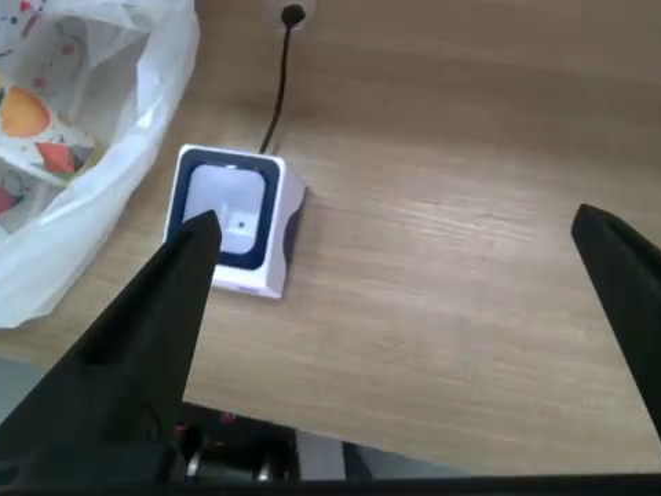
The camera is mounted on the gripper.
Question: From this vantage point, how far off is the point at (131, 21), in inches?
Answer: Estimated at 15.9 in.

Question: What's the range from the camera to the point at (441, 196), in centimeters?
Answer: Around 38.8 cm.

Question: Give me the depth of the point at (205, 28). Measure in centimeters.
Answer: It's roughly 46.3 cm from the lens.

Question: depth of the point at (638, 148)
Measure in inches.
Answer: It's 14.7 in away.

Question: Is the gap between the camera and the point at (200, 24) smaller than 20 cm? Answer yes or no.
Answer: No

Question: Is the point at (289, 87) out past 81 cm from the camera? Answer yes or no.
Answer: No

